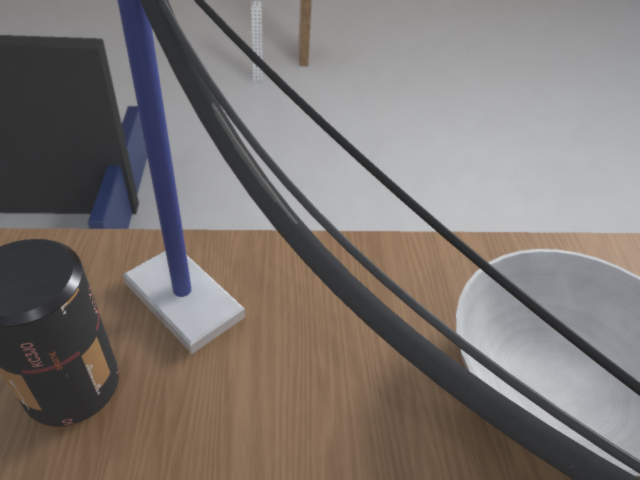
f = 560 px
- the bowl @ (548, 356) depth from viewpoint (inches): 17.6
- the can @ (52, 334) depth from viewpoint (inches): 12.5
- point (308, 270) depth from viewpoint (inches): 19.7
- point (156, 222) depth from viewpoint (inches): 72.8
